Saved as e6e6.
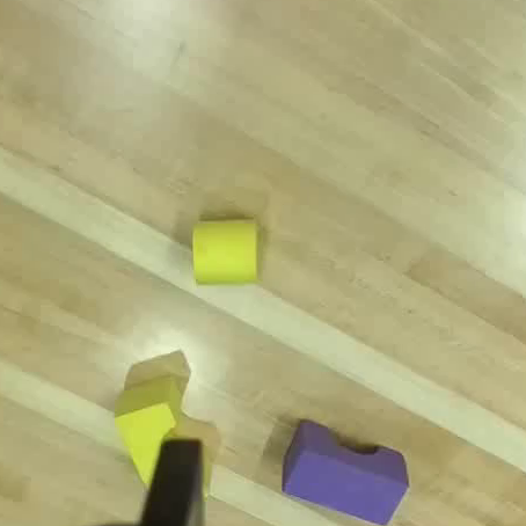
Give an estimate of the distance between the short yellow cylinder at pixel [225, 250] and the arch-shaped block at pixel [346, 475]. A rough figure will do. approx. 0.17 metres
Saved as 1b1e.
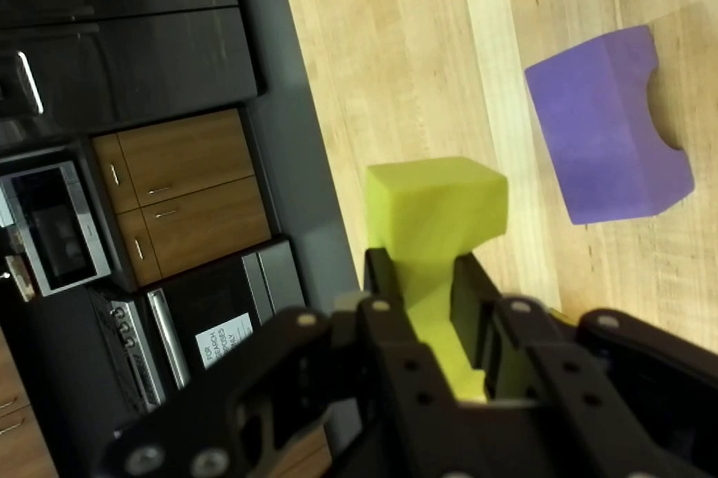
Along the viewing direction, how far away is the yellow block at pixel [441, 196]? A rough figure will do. approx. 0.15 metres
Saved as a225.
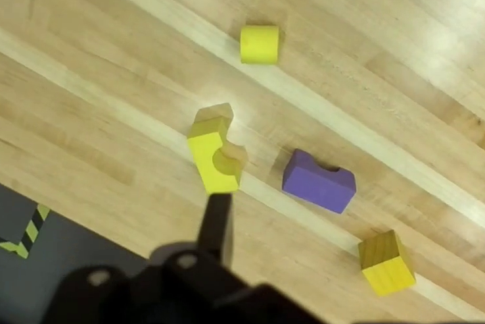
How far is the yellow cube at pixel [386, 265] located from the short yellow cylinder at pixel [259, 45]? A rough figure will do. approx. 0.30 metres
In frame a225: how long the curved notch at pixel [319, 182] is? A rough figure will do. approx. 0.08 metres
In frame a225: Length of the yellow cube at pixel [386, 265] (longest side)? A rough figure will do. approx. 0.07 metres
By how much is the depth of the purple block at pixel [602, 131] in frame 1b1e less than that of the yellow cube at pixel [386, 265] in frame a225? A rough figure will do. 0.36 metres
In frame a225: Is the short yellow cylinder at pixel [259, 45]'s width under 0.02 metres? no
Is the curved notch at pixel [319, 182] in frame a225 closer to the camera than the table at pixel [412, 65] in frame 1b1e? no
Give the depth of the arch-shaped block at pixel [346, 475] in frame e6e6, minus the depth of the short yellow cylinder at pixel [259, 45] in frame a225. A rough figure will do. 0.09 metres
